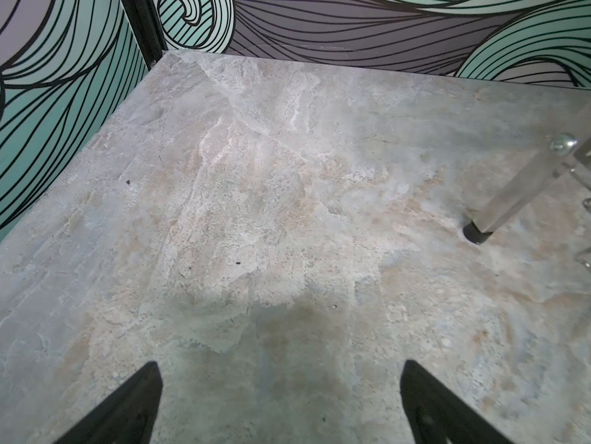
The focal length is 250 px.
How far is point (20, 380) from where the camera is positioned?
132 millimetres

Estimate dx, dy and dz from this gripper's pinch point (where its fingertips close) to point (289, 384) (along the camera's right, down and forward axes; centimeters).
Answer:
(0.3, 3.3, 4.7)

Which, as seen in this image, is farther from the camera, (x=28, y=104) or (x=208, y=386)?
(x=28, y=104)

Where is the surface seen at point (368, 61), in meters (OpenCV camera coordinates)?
(0.105, -0.218, 0.376)

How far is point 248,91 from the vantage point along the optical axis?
1.000 ft

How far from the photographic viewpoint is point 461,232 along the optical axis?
0.203 metres

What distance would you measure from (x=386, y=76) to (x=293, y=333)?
32.2cm

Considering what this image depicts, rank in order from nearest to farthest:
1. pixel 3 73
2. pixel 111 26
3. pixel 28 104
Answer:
pixel 3 73, pixel 28 104, pixel 111 26

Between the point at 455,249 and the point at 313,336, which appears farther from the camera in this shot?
the point at 455,249

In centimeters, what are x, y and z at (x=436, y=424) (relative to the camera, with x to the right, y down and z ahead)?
(4.2, 5.6, 7.5)

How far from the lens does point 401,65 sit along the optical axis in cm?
37.4

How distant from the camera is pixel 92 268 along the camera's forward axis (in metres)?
0.171

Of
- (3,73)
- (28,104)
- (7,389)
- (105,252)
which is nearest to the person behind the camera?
(7,389)

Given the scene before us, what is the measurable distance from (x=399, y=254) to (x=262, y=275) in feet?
0.335

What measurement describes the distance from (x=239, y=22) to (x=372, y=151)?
275 millimetres

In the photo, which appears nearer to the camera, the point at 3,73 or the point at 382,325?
the point at 382,325

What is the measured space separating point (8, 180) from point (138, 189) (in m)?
0.134

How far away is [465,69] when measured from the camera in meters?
0.370

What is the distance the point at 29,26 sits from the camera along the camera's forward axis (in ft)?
0.737

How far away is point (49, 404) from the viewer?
12.7cm

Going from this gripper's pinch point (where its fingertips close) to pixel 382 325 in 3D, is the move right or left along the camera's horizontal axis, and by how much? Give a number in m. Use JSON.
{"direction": "right", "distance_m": 0.061}

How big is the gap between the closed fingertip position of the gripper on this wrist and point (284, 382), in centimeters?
5.7

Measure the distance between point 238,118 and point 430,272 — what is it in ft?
0.756

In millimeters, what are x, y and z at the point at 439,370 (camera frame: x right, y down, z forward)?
(84, 81, 149)

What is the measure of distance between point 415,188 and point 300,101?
0.161 metres

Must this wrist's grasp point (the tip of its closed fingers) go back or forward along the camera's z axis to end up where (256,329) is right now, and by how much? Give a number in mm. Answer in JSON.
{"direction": "forward", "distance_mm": 62}

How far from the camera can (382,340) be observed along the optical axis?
156mm
